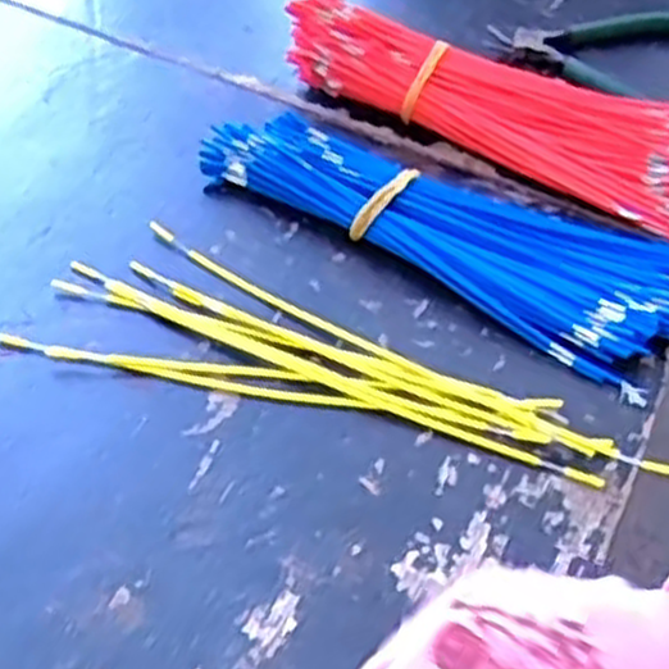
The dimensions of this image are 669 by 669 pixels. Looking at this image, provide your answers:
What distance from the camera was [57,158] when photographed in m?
0.530

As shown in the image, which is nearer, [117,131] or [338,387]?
[338,387]

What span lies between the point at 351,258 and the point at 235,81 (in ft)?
0.529

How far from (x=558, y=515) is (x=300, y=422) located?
108 millimetres

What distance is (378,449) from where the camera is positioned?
0.413m

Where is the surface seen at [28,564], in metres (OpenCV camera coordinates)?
(-0.108, 0.080, 0.373)

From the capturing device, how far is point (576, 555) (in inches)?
15.01

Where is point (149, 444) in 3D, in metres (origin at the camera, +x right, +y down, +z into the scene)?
(-0.073, 0.042, 0.412)

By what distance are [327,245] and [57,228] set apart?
13.1cm

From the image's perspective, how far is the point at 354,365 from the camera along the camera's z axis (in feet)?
1.434

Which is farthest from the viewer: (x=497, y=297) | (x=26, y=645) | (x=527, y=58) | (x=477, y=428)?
(x=527, y=58)

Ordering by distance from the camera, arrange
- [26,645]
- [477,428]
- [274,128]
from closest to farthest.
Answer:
1. [26,645]
2. [477,428]
3. [274,128]

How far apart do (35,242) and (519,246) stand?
0.231 meters

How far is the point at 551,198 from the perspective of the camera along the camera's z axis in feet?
1.704

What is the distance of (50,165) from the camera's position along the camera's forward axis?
20.61 inches

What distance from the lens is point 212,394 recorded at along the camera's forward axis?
0.429 meters

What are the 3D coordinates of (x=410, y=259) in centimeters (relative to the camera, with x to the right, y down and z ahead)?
(3.6, -3.6, 47.8)

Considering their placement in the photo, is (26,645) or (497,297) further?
(497,297)

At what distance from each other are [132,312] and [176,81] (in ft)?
0.586

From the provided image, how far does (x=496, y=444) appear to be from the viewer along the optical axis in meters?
0.412

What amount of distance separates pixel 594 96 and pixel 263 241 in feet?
0.642

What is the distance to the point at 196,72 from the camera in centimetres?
58.0

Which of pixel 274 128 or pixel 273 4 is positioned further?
pixel 273 4
